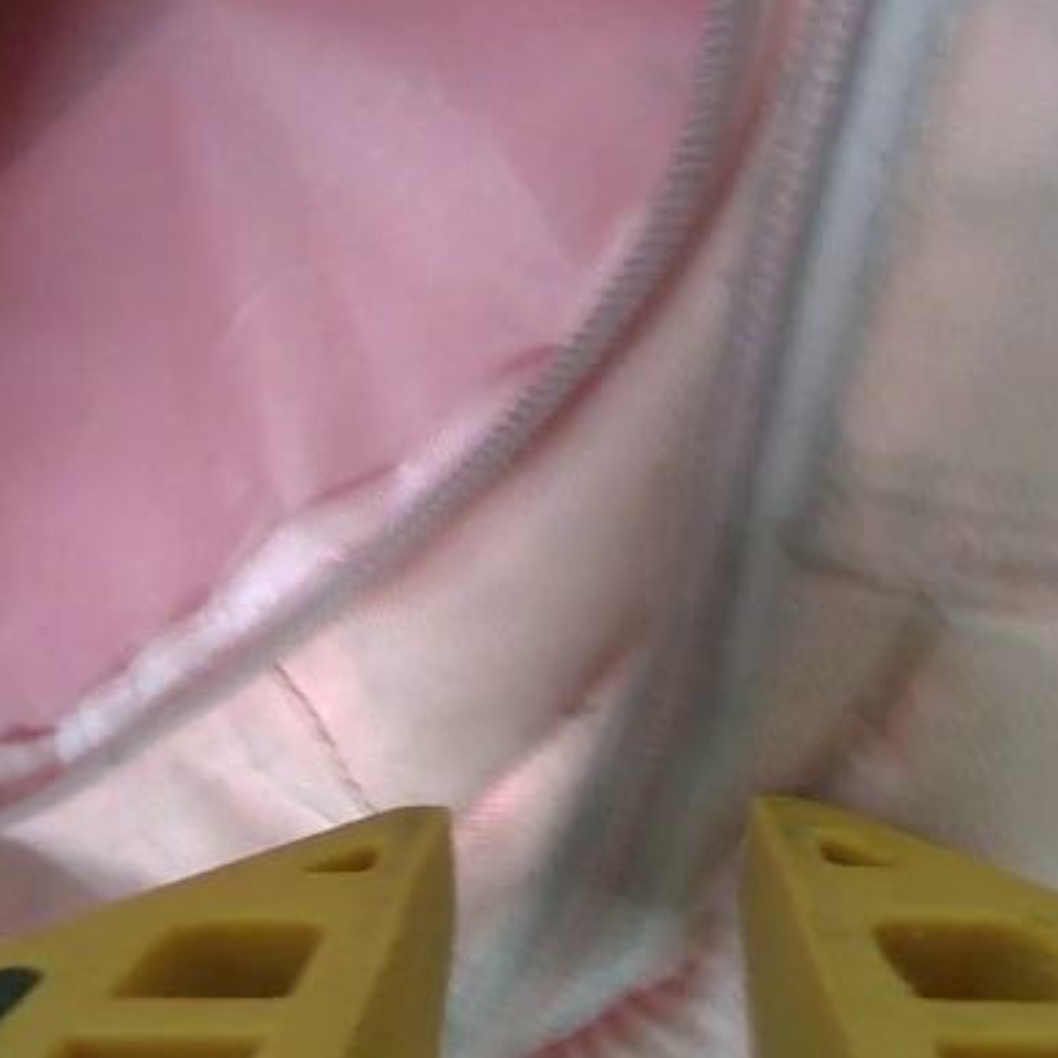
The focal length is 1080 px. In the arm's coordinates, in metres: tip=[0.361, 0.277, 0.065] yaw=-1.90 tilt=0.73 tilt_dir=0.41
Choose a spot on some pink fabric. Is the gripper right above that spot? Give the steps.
Pink fabric: pixel (198, 241)
Spot straight below the gripper: (631, 840)
Gap right in the image ~ -0.072 m
Gap up in the image ~ 0.066 m
Image right, in the arm's axes = (cos(yaw), sin(yaw)) = (cos(-1.90), sin(-1.90)) = (-0.323, -0.946)
Image up, in the arm's axes = (-sin(yaw), cos(yaw)) = (0.946, -0.323)
Move = gap right * image right + gap up * image up = -0.072 * (-0.323, -0.946) + 0.066 * (0.946, -0.323) = (0.086, 0.047) m
Goal = tip + move = (0.361, 0.277) + (0.086, 0.047) = (0.447, 0.324) m
Distance to move = sqrt(0.086**2 + 0.047**2) = 0.098 m
Lined up (within 0.02 m)? 0.098 >= 0.02, so no
